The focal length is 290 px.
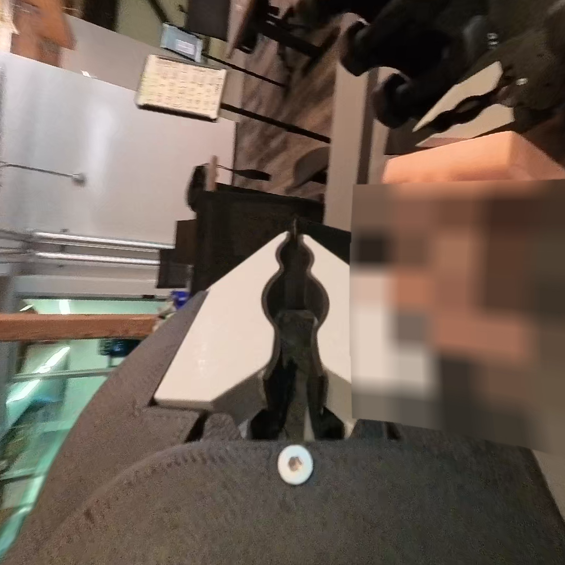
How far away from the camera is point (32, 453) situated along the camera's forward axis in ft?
12.69

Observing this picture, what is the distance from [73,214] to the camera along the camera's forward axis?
3999mm

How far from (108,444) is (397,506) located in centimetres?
5.3

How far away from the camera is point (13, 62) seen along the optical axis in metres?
3.63

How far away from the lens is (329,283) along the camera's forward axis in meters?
0.10

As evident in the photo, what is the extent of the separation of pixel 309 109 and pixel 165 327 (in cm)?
285.9

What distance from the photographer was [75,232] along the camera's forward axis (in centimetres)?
402.3

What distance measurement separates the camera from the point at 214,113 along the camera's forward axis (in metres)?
1.14

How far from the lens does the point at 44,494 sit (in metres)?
0.05

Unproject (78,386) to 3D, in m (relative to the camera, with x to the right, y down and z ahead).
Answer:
(-2.767, 1.394, 4.244)

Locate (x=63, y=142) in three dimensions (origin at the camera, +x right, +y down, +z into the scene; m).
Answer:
(-2.855, -1.858, 3.892)

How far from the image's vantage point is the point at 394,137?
559mm

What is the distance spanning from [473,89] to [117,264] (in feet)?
15.09

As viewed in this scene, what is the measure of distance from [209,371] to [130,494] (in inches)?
1.05

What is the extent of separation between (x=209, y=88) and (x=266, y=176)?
1110 mm

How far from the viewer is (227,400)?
2.64 inches

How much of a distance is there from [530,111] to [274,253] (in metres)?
0.34

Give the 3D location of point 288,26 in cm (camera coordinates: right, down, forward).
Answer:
(6.8, -250.5, 267.9)
